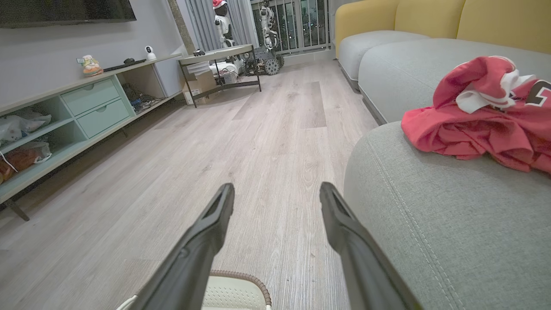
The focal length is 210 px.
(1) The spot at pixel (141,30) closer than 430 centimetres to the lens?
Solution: Yes
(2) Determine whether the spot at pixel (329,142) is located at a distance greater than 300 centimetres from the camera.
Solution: No
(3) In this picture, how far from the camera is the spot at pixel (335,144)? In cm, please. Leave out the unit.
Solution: 117.8
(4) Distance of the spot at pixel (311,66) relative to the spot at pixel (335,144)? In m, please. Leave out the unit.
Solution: 2.478
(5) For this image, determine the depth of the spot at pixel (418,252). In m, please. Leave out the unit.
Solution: 0.250
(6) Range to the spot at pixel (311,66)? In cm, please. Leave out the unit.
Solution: 328.1
